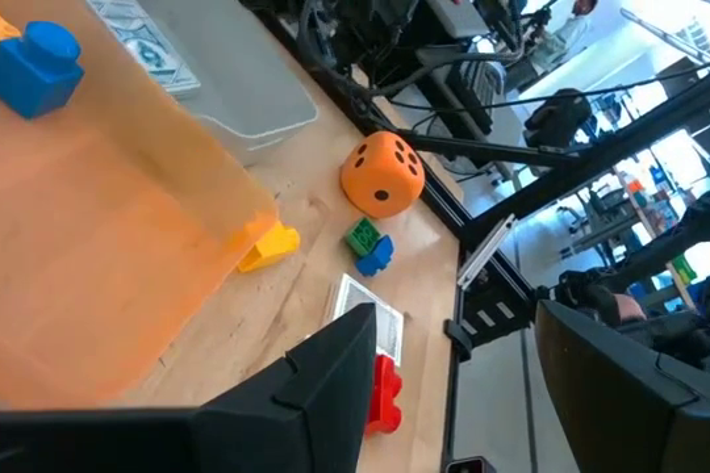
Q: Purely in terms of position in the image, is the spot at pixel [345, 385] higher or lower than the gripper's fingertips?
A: lower
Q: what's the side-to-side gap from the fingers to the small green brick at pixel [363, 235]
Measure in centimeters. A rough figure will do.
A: left 7 centimeters
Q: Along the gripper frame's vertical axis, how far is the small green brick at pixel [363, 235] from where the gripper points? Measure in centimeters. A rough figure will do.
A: down 10 centimeters
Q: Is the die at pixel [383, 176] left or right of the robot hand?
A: left
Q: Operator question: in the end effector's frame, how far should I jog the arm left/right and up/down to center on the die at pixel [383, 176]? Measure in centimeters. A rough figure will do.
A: left 5 centimeters / down 5 centimeters
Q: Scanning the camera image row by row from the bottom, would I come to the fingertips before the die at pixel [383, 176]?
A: yes
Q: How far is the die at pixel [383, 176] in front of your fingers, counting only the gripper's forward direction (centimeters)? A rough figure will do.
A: about 41 centimeters
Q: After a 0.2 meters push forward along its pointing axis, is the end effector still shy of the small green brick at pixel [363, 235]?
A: yes
